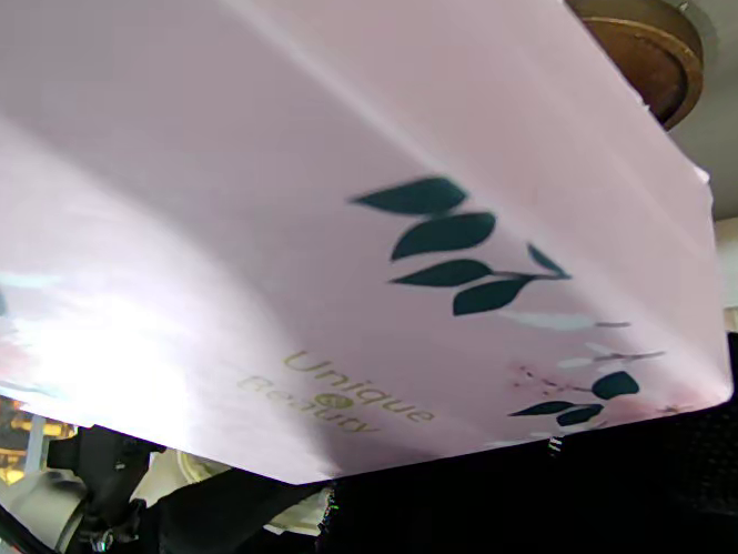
camera to pixel <366, 440> distance pls
Measure in cm.
10.0 cm
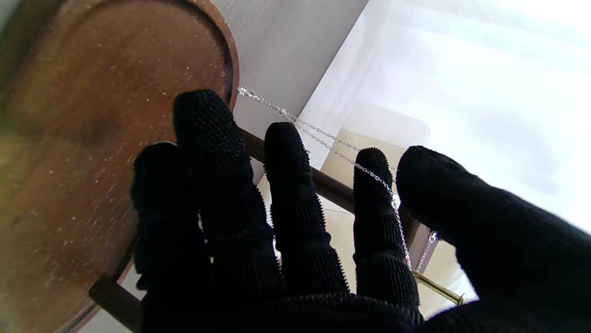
camera to pixel <47, 264> distance pls
Measure in cm.
12.3 cm
